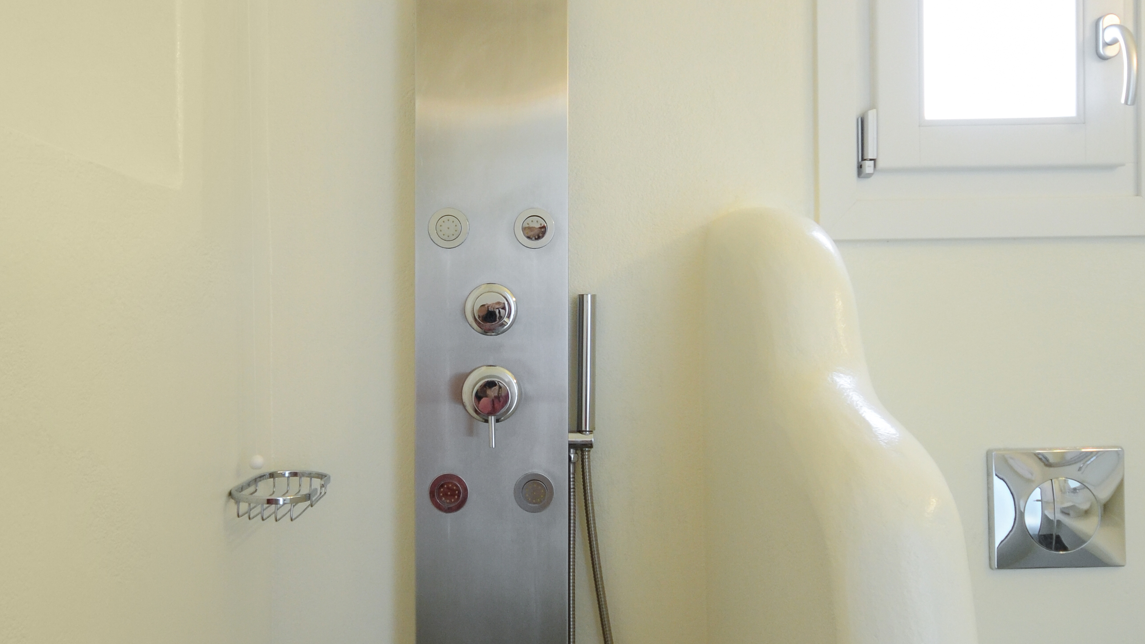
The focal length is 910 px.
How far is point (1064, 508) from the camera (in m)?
1.31
